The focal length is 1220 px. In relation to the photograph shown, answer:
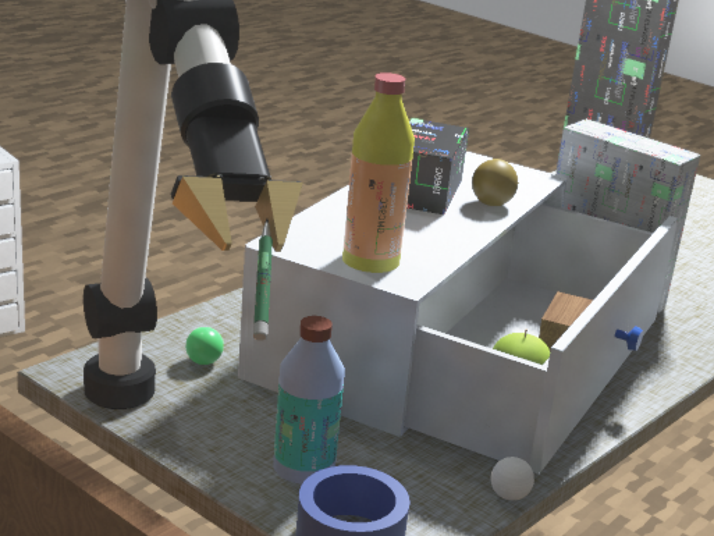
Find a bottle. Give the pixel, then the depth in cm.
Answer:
(308,404), 116.1 cm

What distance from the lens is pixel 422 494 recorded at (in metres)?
1.20

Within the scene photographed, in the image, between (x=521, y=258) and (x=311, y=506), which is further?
(x=521, y=258)

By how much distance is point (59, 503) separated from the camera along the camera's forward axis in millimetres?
846

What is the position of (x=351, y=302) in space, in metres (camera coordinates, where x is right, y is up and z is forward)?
(-0.006, -0.036, 1.263)

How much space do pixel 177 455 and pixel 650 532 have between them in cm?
159.7

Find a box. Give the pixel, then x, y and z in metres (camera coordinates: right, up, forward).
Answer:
(436,164), at (0.091, 0.118, 1.414)

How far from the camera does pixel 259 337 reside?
0.87m

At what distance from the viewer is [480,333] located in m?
1.50

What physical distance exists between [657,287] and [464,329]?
0.25 m

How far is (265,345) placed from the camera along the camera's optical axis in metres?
1.34

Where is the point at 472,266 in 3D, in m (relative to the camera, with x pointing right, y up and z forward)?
(0.143, 0.002, 1.514)

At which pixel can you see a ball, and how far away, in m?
[203,345], 1.367 m

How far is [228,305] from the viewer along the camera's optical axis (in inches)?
60.27

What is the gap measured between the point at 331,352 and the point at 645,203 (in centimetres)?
56.9

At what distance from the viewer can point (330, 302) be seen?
127.6 centimetres

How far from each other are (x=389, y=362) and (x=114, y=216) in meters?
0.31

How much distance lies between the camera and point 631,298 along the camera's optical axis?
140.1 cm

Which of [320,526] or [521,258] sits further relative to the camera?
[521,258]
